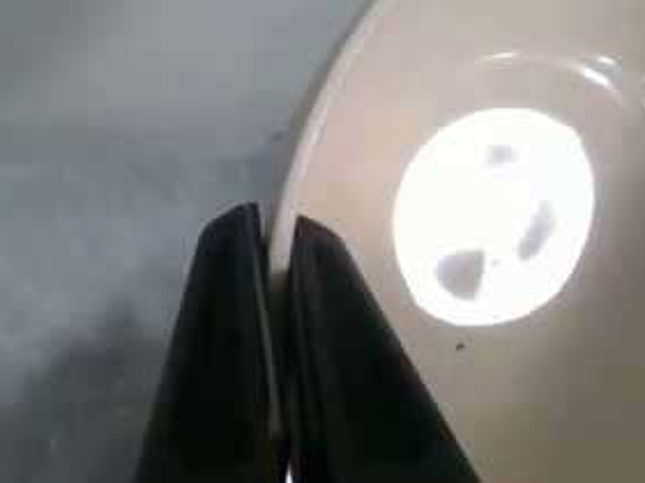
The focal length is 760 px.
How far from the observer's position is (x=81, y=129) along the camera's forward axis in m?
0.60

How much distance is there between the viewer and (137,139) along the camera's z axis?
25.89 inches

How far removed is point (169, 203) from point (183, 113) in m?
0.20

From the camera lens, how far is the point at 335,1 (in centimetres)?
44.5

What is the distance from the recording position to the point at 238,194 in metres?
0.81

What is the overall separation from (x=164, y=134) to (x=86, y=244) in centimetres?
16.6

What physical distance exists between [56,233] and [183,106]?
23.4 centimetres

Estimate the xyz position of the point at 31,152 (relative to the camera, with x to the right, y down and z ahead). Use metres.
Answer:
(-0.264, -0.081, 0.658)

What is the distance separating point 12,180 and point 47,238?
0.07 m

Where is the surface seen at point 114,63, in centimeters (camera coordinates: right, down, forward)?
(-13.4, -11.4, 47.3)

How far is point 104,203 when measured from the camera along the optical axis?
2.467 feet

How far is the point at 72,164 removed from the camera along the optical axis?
741mm

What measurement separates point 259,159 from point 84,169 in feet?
0.63

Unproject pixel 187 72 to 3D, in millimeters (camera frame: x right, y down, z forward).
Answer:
(-93, -116, 513)

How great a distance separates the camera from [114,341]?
2.438ft

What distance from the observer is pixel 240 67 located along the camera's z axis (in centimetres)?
52.0

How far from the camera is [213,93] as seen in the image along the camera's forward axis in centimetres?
55.8
